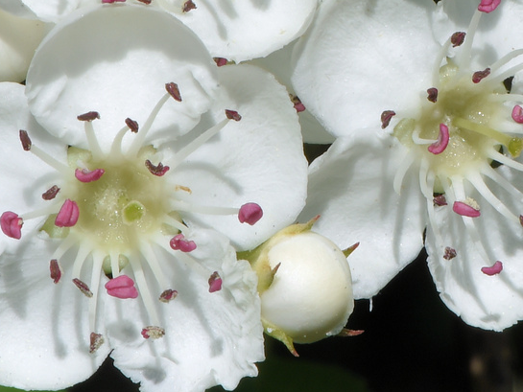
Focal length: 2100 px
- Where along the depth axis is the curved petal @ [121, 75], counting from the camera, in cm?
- approximately 9.3 centimetres
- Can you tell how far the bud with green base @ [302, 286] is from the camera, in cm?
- approximately 9.1 centimetres
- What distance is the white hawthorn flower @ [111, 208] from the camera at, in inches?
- approximately 3.8 inches
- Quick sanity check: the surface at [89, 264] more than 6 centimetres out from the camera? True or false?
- true
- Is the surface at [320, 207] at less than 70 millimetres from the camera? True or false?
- false
